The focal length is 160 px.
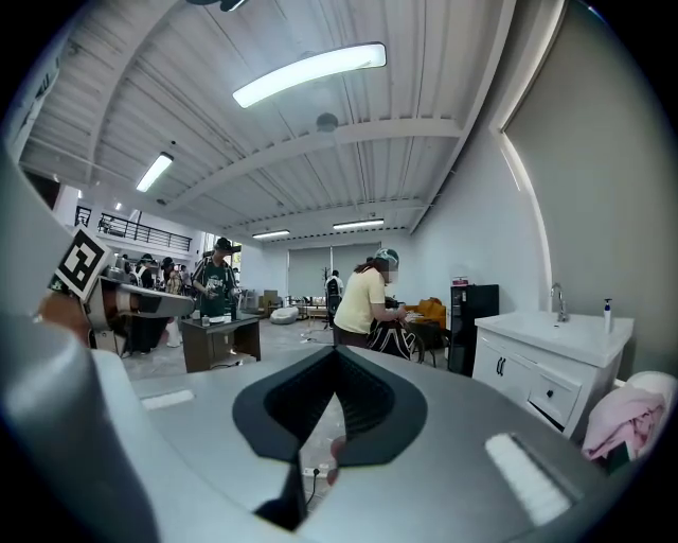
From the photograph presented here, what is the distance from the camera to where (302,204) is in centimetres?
330.6

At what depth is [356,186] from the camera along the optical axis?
269.8cm

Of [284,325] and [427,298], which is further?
[284,325]

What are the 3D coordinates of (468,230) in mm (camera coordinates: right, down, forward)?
(1780, -533, 1782)

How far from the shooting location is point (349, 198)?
10.362ft

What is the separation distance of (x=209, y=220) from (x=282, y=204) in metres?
2.23

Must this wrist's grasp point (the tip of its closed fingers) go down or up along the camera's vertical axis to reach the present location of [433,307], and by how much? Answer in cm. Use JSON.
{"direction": "down", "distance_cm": 65.9}

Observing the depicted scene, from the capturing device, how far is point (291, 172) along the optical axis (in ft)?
7.41

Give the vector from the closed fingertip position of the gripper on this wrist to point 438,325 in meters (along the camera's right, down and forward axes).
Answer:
(1.145, 0.568, 1.478)

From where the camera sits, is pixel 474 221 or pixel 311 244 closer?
pixel 474 221

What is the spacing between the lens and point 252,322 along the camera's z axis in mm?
1810

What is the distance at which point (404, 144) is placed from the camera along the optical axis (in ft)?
5.59

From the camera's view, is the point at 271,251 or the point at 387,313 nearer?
the point at 387,313

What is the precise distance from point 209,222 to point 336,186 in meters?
3.61

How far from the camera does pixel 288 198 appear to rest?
3030 mm

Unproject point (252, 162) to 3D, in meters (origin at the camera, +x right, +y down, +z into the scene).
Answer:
(-1.126, -1.431, 1.760)

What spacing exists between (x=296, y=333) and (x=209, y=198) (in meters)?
3.50

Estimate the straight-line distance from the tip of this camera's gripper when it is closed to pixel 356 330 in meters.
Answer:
1.03

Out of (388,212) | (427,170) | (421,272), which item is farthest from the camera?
(421,272)

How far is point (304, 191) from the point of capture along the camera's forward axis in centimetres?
282.4

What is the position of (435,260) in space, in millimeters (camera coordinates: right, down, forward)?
(2088, -205, 3078)

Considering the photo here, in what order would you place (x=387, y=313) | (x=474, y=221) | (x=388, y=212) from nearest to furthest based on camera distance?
(x=387, y=313), (x=474, y=221), (x=388, y=212)

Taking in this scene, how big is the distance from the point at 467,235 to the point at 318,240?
3.68 metres

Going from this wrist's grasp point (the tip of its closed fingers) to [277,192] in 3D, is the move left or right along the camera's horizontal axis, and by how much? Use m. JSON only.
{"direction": "left", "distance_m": 1.137}

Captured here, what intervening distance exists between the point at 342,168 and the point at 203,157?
204.9 cm

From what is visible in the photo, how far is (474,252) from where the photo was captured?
1703mm

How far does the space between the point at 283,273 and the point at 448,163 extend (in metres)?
4.69
